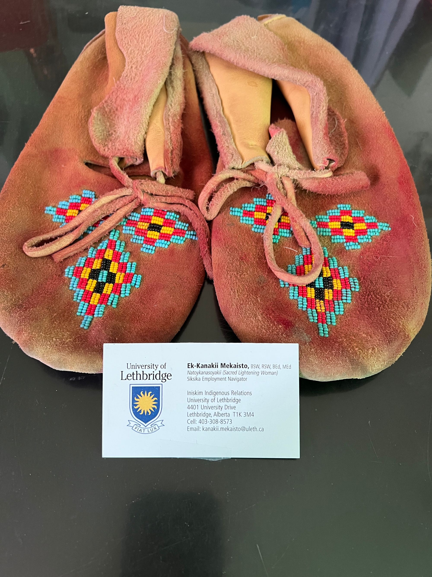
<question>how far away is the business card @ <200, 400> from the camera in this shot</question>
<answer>23.1 centimeters.</answer>
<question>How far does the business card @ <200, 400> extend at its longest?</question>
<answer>8.8 centimeters.</answer>
